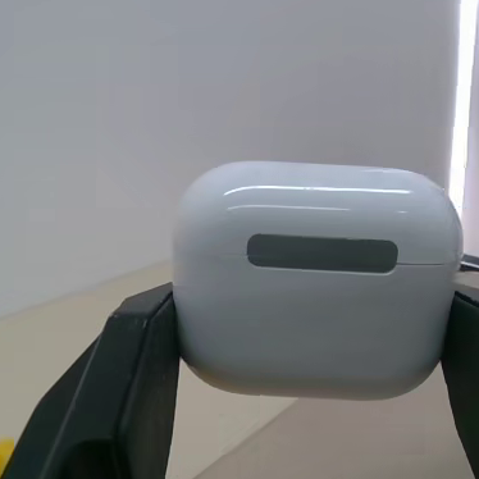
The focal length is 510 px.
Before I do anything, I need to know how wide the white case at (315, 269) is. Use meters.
about 0.047 meters
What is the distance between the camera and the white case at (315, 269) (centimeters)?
about 8.4 centimeters
